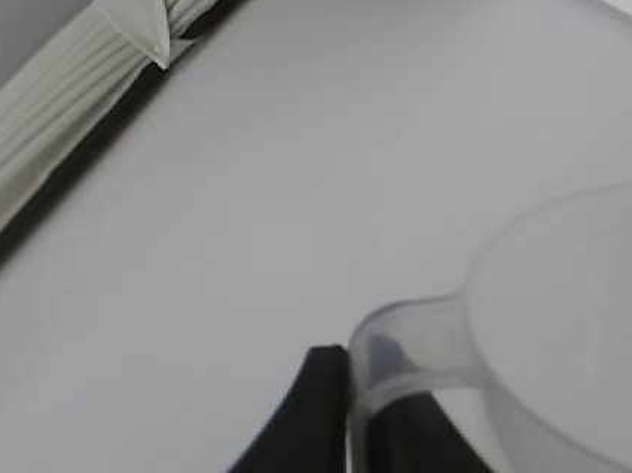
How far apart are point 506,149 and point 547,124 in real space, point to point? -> around 1.5 in
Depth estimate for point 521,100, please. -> around 24.6 in
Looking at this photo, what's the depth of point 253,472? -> around 3.4 in
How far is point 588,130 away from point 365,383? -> around 19.9 in
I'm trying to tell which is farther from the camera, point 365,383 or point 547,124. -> point 547,124
